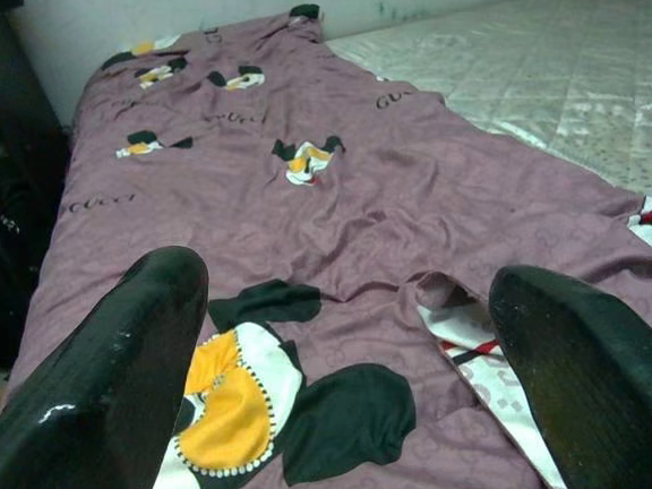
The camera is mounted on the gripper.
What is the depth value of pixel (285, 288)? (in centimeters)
44.0 cm
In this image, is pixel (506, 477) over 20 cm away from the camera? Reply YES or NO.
YES
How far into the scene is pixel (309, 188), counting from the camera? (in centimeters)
60.8 cm
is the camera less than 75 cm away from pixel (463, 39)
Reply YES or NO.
NO
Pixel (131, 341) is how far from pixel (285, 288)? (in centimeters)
37.5 cm
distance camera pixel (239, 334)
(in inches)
15.3 in
